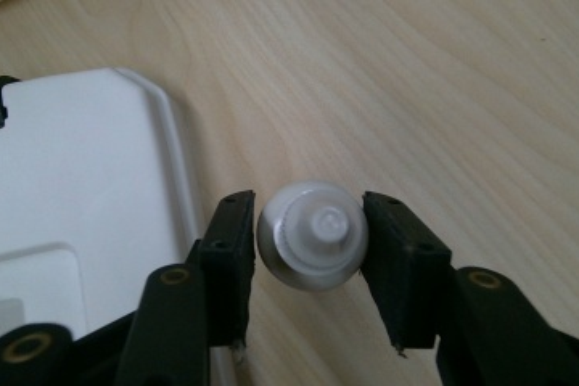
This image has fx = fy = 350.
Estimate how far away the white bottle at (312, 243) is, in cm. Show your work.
Physical span ≈ 2.8 cm
Edge pixels: (312, 180), (312, 290)
Apparent span = 290 - 180 = 110 px
Distance from the camera = focal length * physical span / apparent span = 350 * 2.8 / 110 = 8.9 cm
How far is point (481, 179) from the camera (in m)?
0.148
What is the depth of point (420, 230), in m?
0.078
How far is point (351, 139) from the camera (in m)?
0.151
